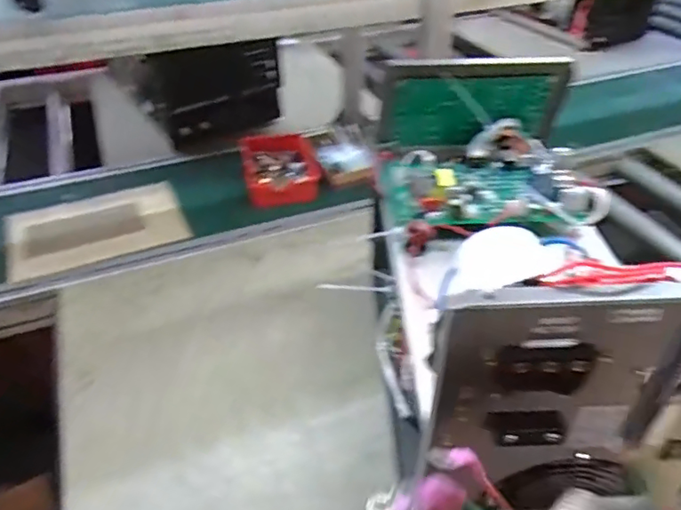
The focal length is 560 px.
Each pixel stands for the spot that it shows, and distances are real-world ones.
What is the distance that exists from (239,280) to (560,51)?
1554 millimetres

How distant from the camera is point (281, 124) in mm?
1360

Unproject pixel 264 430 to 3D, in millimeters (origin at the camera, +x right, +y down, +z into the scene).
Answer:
(-97, 224, 709)

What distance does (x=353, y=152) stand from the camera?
1224mm

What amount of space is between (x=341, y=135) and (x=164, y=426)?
767 mm

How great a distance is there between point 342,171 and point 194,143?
0.368m

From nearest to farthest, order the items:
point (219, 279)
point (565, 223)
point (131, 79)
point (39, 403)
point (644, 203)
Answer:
point (565, 223), point (219, 279), point (39, 403), point (644, 203), point (131, 79)

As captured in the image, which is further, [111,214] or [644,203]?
[644,203]

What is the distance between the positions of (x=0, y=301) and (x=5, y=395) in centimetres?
19.5

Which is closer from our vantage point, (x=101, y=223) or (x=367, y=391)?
(x=367, y=391)

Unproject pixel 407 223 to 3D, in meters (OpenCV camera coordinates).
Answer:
(0.073, -0.034, 0.606)

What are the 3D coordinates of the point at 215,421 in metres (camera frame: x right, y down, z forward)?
(-0.162, 0.216, 0.723)

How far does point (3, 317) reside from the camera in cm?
92.5

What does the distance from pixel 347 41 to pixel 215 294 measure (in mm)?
708

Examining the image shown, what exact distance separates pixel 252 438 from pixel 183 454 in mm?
85

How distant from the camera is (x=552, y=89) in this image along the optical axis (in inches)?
26.60

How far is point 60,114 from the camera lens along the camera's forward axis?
149.9 centimetres

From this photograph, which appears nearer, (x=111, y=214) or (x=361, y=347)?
(x=361, y=347)

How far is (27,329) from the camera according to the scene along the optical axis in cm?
95.7

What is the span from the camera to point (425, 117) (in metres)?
0.722

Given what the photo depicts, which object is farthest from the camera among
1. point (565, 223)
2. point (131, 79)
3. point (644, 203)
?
point (131, 79)

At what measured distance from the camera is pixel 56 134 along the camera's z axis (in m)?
1.430

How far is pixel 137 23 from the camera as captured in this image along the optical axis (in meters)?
0.732
